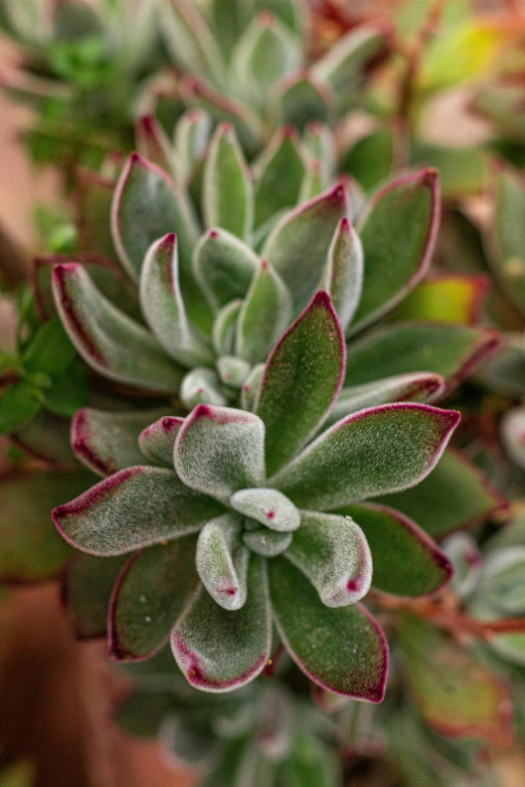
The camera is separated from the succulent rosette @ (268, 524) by 22.7 cm.
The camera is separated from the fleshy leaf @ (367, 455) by 22.7 cm.
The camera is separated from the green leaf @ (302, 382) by 23.8 cm.
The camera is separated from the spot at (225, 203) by 28.1 cm.
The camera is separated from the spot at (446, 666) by 31.3 cm.
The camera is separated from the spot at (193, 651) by 21.5 cm.
